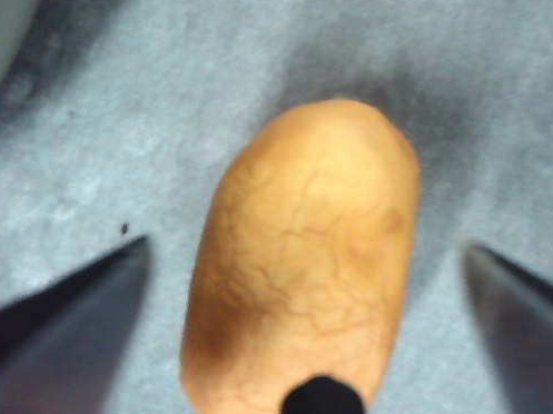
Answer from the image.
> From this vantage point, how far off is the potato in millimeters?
About 111mm.
